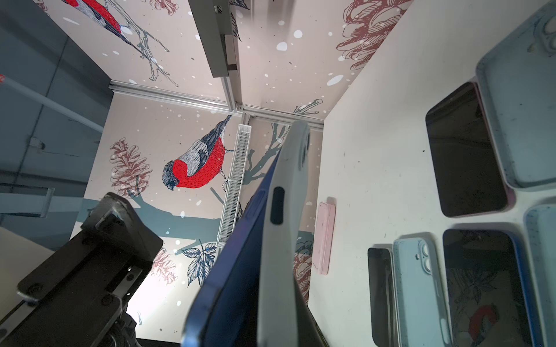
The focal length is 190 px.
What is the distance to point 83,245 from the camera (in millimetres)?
173

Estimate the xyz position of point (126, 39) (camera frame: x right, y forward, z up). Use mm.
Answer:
(-476, 620, 391)

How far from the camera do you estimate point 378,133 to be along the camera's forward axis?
431mm

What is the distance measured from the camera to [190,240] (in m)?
0.80

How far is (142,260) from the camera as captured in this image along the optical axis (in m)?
0.20

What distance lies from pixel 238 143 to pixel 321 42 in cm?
45.7

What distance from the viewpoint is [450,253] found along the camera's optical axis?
0.756 ft

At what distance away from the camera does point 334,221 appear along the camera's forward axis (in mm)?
596

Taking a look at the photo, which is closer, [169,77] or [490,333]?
[490,333]

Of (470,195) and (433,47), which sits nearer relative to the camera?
(470,195)

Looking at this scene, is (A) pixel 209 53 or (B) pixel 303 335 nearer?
(B) pixel 303 335

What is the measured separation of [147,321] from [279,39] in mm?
1019

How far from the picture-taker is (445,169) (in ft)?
0.83

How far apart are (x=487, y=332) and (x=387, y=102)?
0.36 m

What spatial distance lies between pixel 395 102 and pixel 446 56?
0.348 feet

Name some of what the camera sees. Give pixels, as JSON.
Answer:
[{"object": "phone case", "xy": [279, 240]}]

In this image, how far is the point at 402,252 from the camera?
1.033 feet

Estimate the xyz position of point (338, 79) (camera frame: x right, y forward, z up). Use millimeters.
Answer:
(204, 642, 281)
